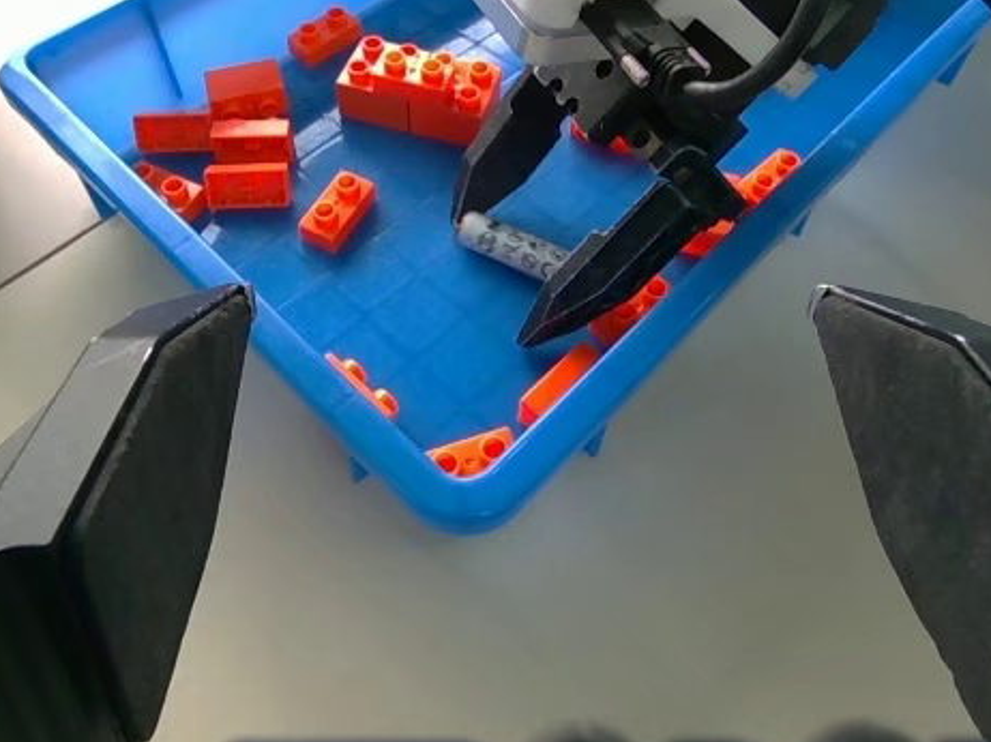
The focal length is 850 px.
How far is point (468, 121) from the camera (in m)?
0.323
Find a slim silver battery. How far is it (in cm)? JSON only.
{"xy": [498, 241], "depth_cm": 29.5}
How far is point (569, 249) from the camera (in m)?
0.307
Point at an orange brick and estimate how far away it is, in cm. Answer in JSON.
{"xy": [331, 219], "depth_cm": 29.8}
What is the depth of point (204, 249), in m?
0.238
